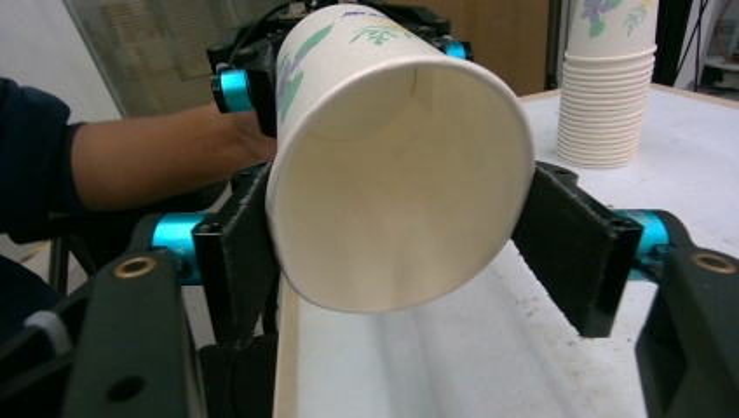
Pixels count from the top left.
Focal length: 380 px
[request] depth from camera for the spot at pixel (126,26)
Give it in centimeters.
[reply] Approx. 161.9 cm.
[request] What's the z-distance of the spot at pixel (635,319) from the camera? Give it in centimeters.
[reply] Approx. 21.2 cm.
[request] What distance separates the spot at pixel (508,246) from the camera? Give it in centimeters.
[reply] Approx. 28.6 cm.
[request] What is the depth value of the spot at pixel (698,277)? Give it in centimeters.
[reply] Approx. 6.0 cm.
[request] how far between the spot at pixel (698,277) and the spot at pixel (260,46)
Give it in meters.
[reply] Approx. 0.160 m.
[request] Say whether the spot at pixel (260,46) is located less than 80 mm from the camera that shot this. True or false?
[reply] False.
